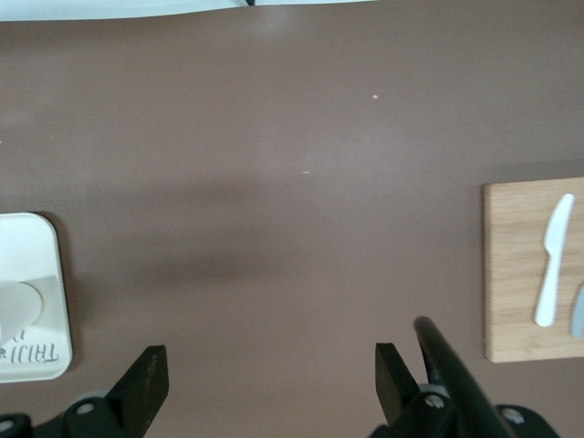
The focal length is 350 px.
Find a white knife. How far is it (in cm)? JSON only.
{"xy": [551, 260], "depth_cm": 44.5}
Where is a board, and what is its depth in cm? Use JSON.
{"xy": [520, 274], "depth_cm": 44.9}
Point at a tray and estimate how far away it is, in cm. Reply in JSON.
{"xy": [41, 246], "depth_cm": 44.5}
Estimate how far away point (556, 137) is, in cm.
44.5
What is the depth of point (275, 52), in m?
0.429
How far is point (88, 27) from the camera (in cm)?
42.2
